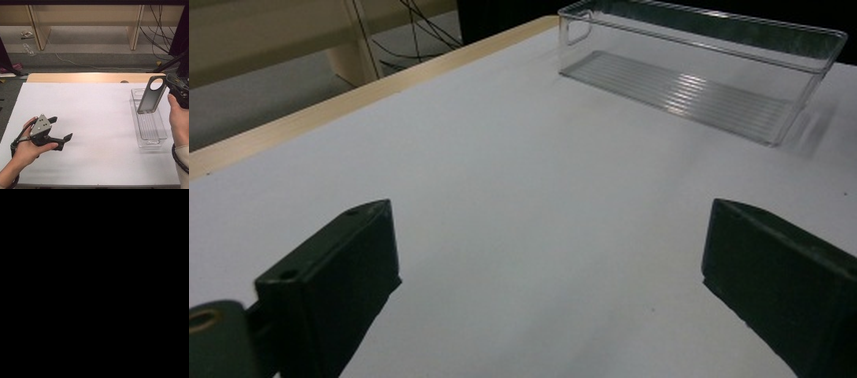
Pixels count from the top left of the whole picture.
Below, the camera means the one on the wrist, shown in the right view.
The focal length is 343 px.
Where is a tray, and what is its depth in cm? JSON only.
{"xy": [710, 21], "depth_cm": 36.2}
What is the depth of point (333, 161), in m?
0.315
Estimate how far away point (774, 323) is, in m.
0.075
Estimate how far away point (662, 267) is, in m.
0.225
